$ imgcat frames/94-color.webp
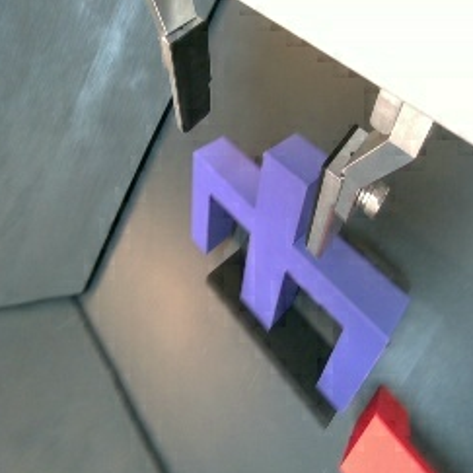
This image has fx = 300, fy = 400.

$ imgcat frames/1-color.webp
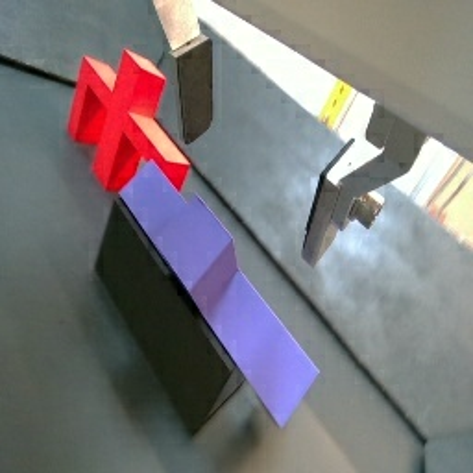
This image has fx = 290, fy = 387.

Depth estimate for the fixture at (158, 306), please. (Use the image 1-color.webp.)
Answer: 185 mm.
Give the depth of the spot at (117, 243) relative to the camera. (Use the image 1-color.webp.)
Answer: 203 mm.
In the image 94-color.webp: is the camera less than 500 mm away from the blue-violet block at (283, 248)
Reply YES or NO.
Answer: YES
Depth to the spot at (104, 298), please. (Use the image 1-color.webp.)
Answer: Somewhere near 209 mm.
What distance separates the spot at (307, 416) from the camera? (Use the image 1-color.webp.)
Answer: The depth is 243 mm.
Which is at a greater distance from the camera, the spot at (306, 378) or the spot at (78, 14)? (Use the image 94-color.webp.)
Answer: That would be the spot at (78, 14).
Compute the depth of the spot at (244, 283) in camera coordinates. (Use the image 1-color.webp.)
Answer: 174 mm or so.
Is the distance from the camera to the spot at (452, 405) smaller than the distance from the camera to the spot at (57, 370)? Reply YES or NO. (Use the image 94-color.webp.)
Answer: YES
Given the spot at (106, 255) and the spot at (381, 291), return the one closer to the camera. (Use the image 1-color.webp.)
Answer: I'd say the spot at (106, 255).
